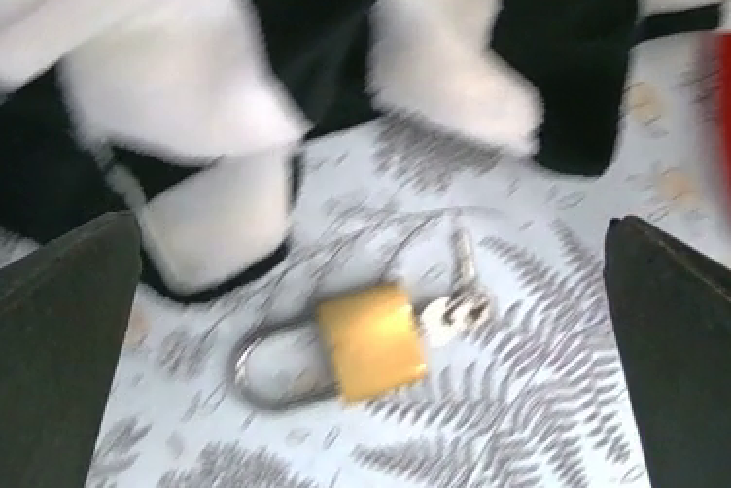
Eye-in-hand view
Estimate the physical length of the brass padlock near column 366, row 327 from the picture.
Maybe 67 mm.
